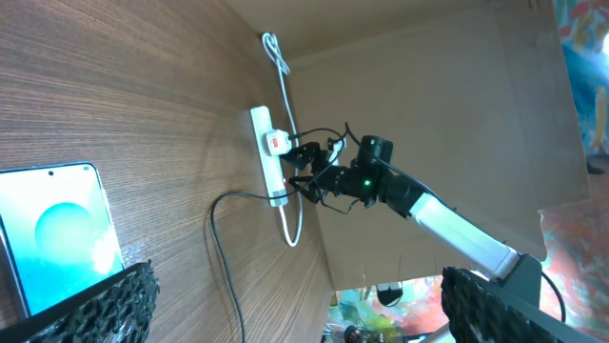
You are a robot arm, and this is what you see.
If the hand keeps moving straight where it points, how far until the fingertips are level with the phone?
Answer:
9.1 centimeters
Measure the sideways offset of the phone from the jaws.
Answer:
left: 16.2 centimeters
